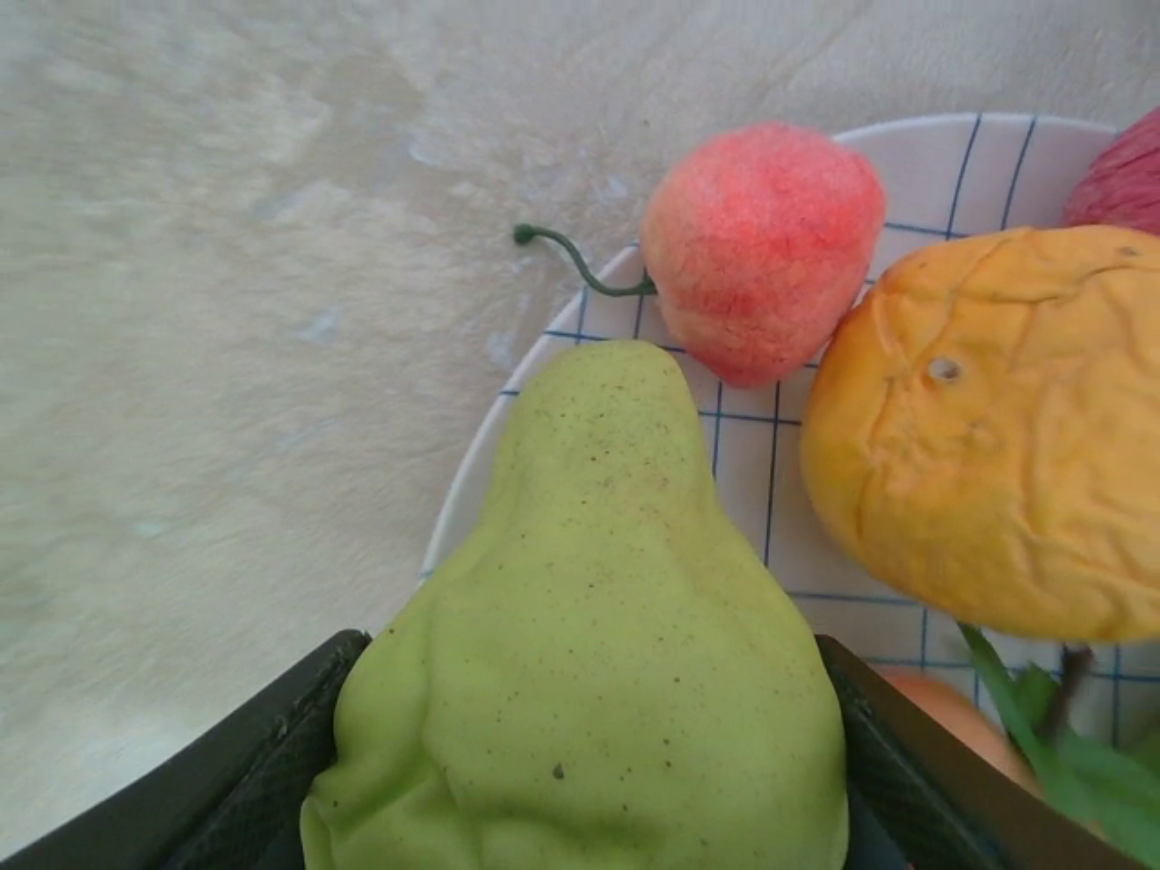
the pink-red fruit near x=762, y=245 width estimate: 4 centimetres.
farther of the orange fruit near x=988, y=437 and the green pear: The orange fruit.
